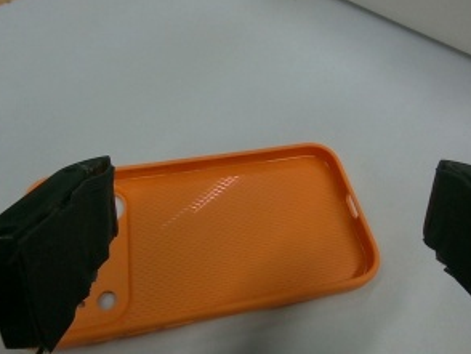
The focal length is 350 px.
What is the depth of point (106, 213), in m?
0.084
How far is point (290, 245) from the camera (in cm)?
16.0
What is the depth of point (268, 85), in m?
0.220
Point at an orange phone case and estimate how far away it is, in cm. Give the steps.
Location: (244, 237)
Opposite edges: (192, 159), (223, 315)
Size in pixels = √((223 - 192)² + (315 - 159)²) = 159 px
Physical size ≈ 7.5 cm
Depth = focal length · physical size / size in pixels = 350 · 7.5 / 159 = 16.5 cm
